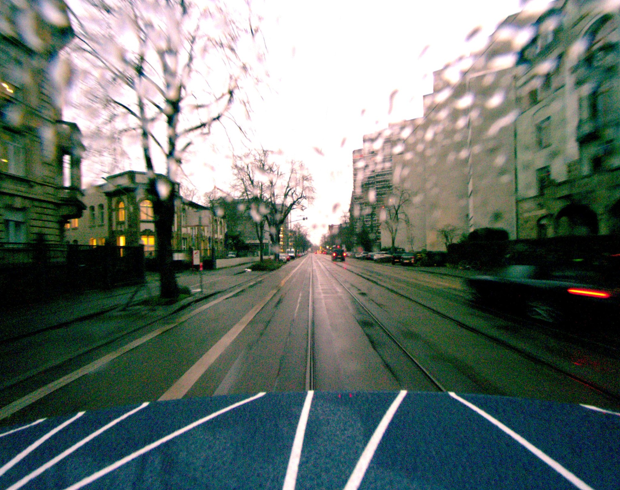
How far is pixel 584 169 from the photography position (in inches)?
660

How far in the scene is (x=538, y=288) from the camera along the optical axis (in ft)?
19.1

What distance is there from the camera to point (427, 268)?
23295 millimetres

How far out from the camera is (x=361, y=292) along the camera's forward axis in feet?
35.4

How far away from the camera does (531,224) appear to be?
21296mm

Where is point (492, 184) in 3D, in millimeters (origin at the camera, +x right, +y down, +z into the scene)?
(18872, -6196, 28440)

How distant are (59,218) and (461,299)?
836 inches

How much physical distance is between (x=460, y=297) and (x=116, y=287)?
14.3 metres

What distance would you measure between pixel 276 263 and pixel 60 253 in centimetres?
2284

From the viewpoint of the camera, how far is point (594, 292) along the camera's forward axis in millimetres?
4727

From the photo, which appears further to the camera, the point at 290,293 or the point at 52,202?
the point at 52,202

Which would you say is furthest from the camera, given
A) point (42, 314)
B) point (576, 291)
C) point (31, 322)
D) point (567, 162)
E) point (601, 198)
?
point (567, 162)

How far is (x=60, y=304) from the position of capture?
30.6 ft

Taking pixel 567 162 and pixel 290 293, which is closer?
pixel 290 293

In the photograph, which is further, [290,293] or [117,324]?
[290,293]

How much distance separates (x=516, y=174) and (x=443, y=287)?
17.4 m

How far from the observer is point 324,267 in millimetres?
27659

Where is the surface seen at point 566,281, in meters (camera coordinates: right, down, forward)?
(4.82, 0.70, 5.12)

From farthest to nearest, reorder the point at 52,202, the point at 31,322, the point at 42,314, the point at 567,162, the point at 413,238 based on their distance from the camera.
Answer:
the point at 413,238 > the point at 567,162 > the point at 52,202 > the point at 42,314 > the point at 31,322

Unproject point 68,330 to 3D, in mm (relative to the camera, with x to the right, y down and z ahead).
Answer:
(-5824, 2060, 6612)

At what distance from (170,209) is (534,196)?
24.9m

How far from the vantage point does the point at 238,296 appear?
11046 mm

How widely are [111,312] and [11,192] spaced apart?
36.8 ft
